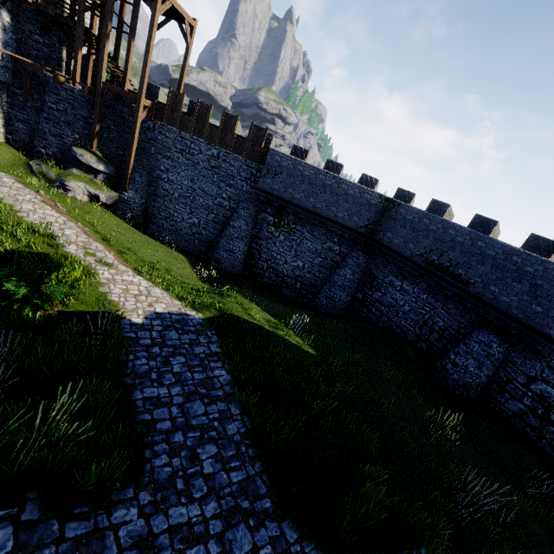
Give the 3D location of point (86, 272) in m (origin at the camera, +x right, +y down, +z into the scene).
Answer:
(-6.94, -0.17, 10.08)

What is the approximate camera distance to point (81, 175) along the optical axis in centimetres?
1903

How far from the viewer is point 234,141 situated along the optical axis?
18297 mm

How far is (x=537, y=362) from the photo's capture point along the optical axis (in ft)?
37.7

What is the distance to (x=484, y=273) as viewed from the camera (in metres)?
12.8

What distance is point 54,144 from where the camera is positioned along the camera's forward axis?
757 inches

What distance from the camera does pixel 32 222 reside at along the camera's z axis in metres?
11.6

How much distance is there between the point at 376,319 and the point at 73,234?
1676 cm

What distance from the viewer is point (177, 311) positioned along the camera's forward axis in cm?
1016

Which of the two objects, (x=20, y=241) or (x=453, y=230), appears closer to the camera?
(x=20, y=241)

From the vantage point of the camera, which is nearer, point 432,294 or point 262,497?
point 262,497

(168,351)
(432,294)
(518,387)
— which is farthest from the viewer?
(432,294)

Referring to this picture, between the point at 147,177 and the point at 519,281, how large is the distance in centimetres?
2270

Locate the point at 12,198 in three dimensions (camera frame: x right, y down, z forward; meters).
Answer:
(-12.20, -3.61, 12.78)

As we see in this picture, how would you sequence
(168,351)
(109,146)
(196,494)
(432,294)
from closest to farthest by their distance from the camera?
(196,494) < (168,351) < (432,294) < (109,146)

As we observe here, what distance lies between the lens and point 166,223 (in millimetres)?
21250

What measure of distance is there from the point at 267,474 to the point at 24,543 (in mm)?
4058

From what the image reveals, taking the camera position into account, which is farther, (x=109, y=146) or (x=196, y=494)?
(x=109, y=146)

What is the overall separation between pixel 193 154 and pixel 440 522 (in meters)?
21.4

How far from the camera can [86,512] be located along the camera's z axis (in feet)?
13.9

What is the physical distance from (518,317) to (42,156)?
97.1 feet

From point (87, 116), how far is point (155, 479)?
23.0 meters

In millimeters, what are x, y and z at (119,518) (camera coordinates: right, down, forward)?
(-2504, 3835, 4391)
